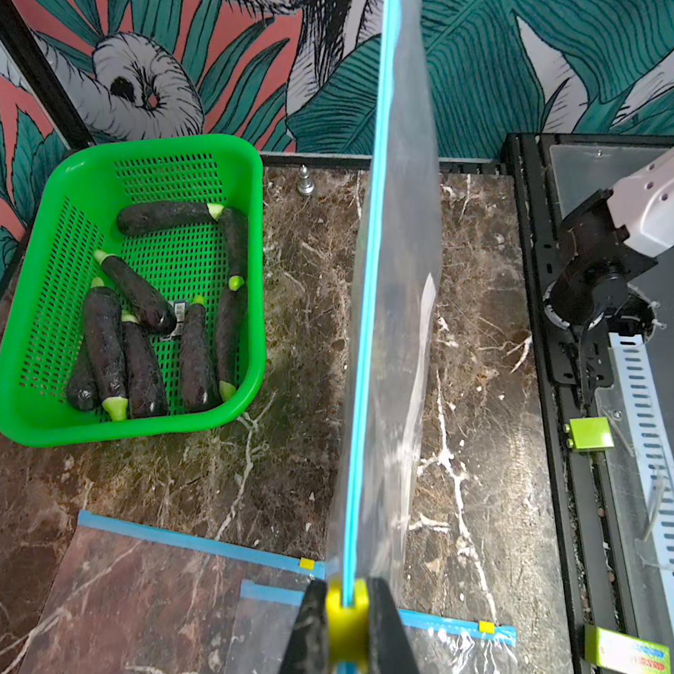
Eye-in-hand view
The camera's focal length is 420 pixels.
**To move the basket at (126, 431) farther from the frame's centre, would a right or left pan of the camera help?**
right

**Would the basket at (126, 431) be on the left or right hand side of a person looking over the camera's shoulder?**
left

